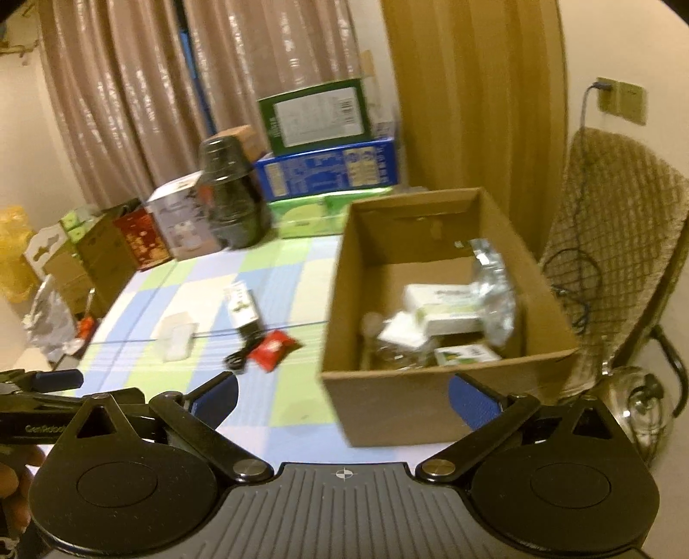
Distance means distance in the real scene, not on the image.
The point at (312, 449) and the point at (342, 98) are 53.4 cm apart.
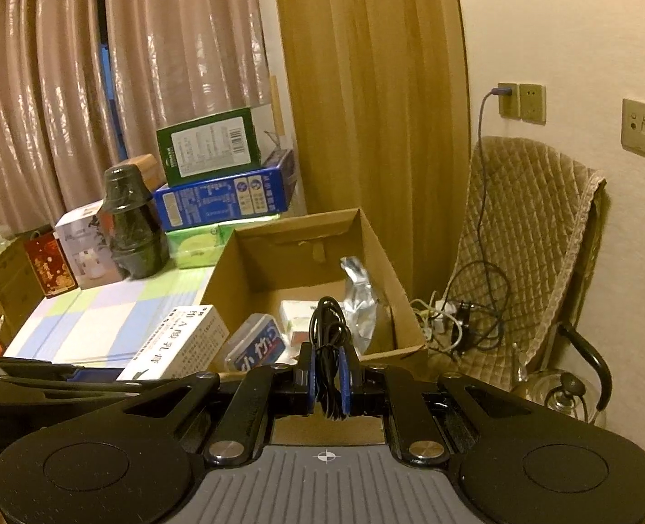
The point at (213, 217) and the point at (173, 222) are 9.2 cm apart.
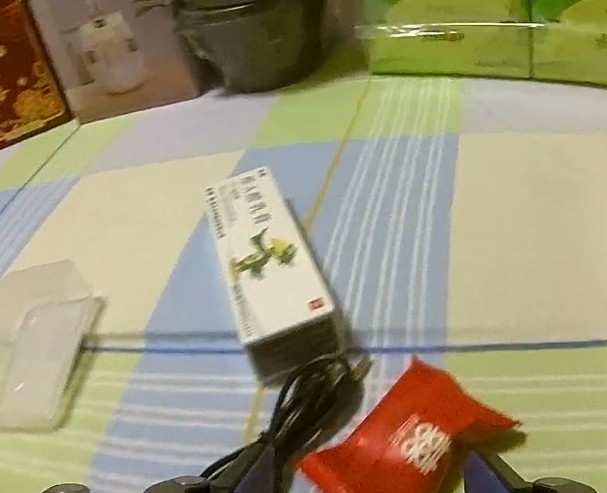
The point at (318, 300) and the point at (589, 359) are 10.7 cm apart.
